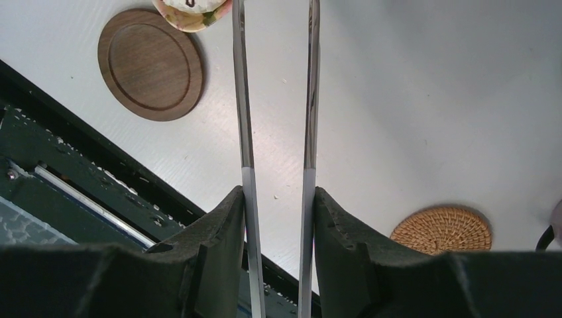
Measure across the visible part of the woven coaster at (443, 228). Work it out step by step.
Actual span ≈ 9.0 cm
Edge pixels: (391, 235), (488, 226)
Apparent span = √((488 − 391)² + (235 − 226)²) = 97 px
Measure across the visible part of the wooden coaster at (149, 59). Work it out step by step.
Actual span ≈ 8.9 cm
Edge pixels: (102, 32), (197, 100)
Apparent span = √((197 − 102)² + (100 − 32)²) = 117 px
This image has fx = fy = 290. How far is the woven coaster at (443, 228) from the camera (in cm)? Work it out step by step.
Depth = focal length × actual span / apparent span = 290 × 9.0 / 97 = 26.9 cm
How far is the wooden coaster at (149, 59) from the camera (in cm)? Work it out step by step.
Depth = focal length × actual span / apparent span = 290 × 8.9 / 117 = 22.1 cm
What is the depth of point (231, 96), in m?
0.244
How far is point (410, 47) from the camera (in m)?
0.213
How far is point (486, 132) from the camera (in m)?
0.238
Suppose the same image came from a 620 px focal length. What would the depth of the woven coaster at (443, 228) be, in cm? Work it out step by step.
Depth = focal length × actual span / apparent span = 620 × 9.0 / 97 = 57.5 cm
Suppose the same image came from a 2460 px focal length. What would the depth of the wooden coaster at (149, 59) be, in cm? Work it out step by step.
Depth = focal length × actual span / apparent span = 2460 × 8.9 / 117 = 187.1 cm
